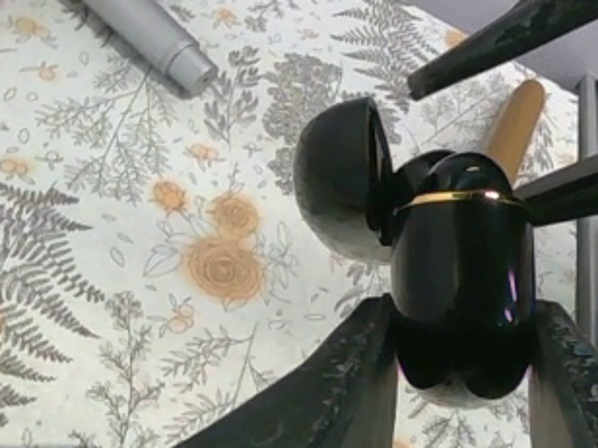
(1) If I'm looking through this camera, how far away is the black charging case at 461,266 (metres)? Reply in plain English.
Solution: It's 0.119 m away.
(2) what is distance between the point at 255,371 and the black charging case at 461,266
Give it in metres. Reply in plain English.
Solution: I'd say 0.343 m.
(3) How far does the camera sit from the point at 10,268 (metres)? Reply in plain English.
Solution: Approximately 0.442 m.
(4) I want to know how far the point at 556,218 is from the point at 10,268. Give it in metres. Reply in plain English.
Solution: That's roughly 0.345 m.
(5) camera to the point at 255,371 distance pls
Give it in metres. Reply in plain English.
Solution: That's 0.452 m.
